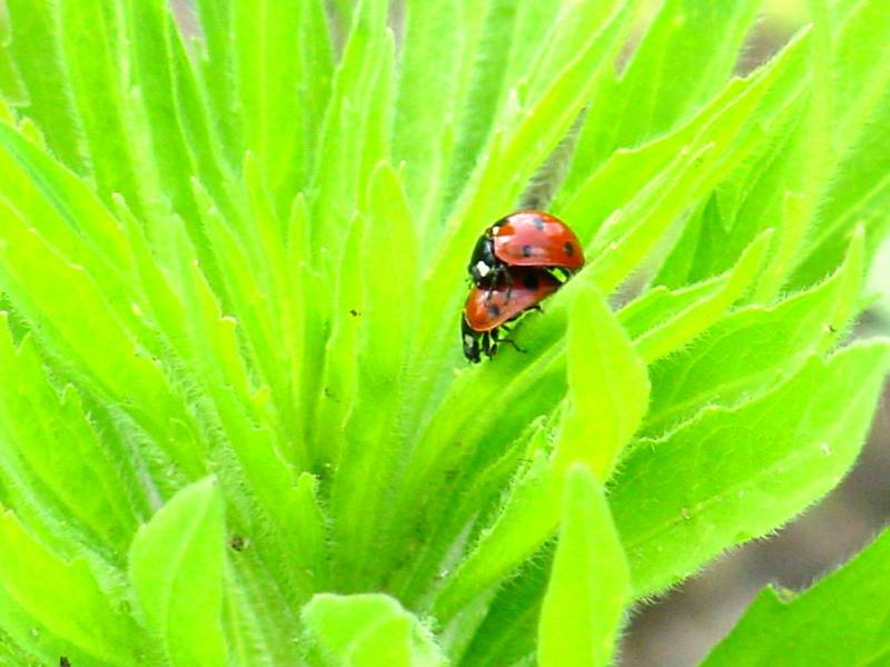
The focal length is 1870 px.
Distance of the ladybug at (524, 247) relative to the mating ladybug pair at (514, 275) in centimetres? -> 0.2 cm
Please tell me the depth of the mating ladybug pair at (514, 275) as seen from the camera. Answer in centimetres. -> 12.5 cm
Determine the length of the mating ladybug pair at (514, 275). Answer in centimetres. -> 1.1 cm
